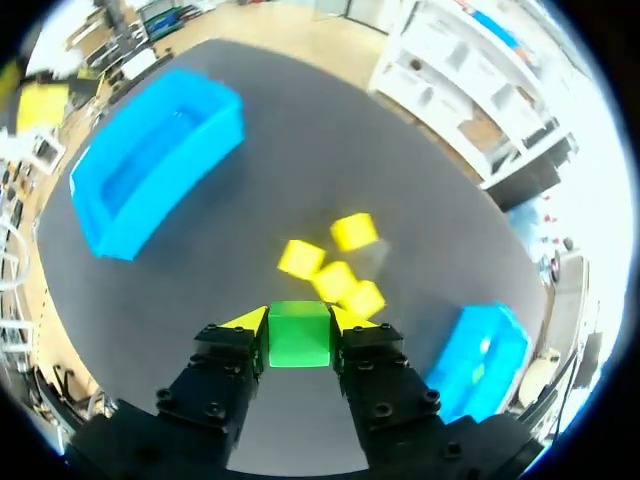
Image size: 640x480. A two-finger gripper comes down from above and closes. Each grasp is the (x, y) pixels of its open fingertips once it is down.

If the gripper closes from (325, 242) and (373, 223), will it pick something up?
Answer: Yes

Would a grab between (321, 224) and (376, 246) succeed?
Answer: Yes

